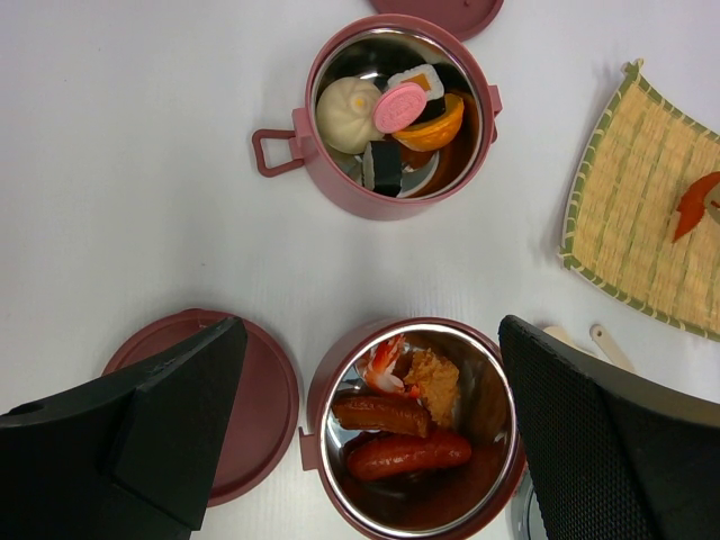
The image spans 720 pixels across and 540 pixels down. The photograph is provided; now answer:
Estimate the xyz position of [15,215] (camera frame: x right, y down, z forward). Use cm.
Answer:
(-25.6, -4.0, 31.7)

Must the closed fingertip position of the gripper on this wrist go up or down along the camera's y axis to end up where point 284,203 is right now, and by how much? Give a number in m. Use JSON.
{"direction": "up", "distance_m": 0.075}

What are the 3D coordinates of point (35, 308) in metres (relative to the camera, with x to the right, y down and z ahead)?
(-0.240, 0.028, 0.315)

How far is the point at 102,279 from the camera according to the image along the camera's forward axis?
1.072 ft

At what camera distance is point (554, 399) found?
105mm

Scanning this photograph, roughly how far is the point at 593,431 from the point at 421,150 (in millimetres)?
300

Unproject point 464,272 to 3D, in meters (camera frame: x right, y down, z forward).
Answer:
(0.087, 0.002, 0.392)

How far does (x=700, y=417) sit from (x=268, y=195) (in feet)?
1.08

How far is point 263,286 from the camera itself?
0.35 m

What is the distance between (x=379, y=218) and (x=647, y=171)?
286 mm

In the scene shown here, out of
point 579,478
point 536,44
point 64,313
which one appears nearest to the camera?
point 579,478

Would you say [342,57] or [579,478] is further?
[342,57]

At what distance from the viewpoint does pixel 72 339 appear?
0.32m

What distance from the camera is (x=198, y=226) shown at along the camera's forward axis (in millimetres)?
345

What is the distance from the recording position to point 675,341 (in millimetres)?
437

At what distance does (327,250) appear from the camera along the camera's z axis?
0.37 m

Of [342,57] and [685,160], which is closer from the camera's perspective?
[342,57]

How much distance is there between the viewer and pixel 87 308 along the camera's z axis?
1.059 feet

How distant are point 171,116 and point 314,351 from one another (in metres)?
0.22

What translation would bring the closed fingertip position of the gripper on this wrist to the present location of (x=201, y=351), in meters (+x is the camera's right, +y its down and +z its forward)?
(-0.044, 0.002, -0.035)

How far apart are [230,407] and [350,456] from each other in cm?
22.9

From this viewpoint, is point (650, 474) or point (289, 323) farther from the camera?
point (289, 323)

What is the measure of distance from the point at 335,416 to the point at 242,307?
0.367ft

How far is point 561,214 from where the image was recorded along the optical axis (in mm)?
418

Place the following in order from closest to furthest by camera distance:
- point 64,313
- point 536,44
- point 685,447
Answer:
1. point 685,447
2. point 64,313
3. point 536,44

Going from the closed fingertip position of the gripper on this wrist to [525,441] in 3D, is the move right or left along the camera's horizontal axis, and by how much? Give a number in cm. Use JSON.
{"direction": "right", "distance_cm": 4.5}

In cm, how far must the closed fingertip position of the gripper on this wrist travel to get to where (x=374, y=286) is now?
22.4
